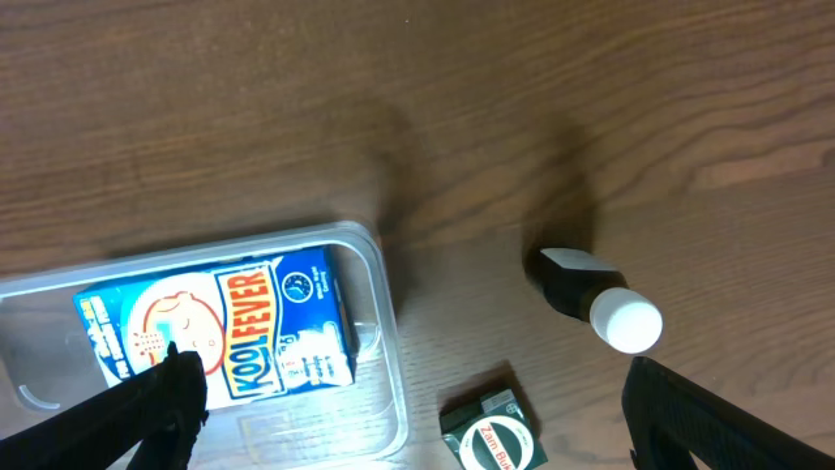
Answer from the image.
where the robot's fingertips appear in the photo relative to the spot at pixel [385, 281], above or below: below
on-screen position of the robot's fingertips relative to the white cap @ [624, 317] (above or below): below
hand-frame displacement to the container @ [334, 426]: left 6.6 cm, down 21.8 cm, forward 17.8 cm
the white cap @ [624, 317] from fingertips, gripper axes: right 10.8 cm, down 5.8 cm, forward 10.8 cm
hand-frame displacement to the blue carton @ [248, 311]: left 11.6 cm, down 10.0 cm, forward 17.2 cm
